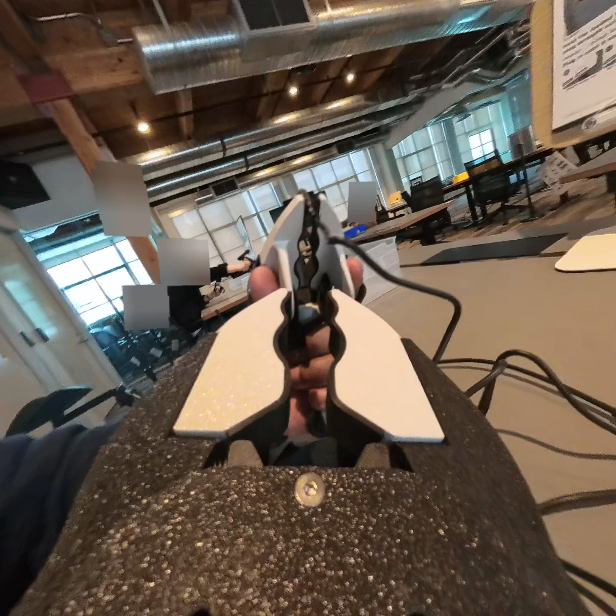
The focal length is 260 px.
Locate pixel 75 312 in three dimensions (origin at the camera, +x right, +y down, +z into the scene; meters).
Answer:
(-3.060, 0.053, 3.407)

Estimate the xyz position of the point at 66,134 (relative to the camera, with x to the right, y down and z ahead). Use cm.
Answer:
(-217.8, -156.4, 233.1)

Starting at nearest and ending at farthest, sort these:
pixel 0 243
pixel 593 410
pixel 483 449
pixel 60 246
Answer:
pixel 483 449, pixel 593 410, pixel 0 243, pixel 60 246

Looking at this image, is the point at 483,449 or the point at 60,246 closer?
the point at 483,449

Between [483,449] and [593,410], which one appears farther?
[593,410]

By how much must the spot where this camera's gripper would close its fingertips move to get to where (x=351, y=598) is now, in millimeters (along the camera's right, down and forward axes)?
(6, 51, -106)

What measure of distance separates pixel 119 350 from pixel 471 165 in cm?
619.1

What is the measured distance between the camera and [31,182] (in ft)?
10.554

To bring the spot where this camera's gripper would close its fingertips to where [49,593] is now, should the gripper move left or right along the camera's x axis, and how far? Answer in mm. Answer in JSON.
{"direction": "left", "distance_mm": 41}

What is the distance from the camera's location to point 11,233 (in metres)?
3.128

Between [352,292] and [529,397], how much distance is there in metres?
0.165

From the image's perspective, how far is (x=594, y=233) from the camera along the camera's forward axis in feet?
1.311

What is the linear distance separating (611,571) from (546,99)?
0.558m

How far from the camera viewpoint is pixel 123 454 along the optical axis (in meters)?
0.058

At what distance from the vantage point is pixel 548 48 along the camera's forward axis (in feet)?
1.228

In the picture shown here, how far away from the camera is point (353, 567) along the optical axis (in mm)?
41

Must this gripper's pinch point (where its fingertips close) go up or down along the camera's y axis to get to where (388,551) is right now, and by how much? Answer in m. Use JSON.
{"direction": "down", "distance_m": 0.048}

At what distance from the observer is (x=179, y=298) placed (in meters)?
2.001

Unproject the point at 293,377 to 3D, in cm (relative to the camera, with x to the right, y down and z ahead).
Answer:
(-1.1, 4.9, 18.4)

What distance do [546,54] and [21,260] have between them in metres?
4.607

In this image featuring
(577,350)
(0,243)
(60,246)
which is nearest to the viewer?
(577,350)

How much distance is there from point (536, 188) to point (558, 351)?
579.6cm

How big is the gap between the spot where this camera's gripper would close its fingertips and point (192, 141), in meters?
5.214

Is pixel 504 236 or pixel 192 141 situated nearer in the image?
pixel 504 236

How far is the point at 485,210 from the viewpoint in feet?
13.780

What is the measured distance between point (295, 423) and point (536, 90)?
589mm

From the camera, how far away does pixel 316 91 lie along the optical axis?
15.456 feet
